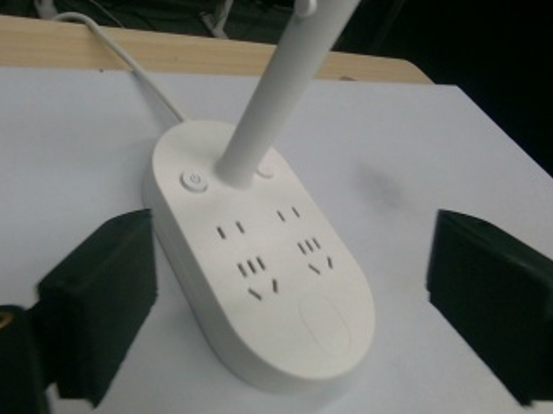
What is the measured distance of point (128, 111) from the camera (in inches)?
10.56

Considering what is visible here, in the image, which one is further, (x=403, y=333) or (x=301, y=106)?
(x=301, y=106)

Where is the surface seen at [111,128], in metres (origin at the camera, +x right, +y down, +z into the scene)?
(-0.113, -0.054, 0.252)

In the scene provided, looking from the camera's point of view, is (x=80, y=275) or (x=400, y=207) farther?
(x=400, y=207)

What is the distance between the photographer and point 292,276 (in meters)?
0.206

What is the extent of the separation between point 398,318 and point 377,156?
0.180 m

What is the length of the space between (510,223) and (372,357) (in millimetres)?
288

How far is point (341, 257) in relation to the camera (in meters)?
0.232

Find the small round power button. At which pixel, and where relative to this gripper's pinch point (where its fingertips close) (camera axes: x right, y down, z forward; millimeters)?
[190, 181], offset (-53, -22, 97)

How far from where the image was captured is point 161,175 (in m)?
0.208

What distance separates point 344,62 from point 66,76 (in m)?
0.406

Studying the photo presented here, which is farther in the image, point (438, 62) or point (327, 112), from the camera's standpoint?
point (438, 62)

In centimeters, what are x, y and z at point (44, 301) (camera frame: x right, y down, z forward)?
(-3.9, 1.6, 6.1)

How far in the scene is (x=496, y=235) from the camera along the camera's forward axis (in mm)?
84

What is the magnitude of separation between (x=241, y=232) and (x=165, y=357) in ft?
0.245

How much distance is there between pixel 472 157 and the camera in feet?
1.608

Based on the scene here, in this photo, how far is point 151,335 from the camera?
0.184 m

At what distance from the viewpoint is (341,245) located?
0.781 ft
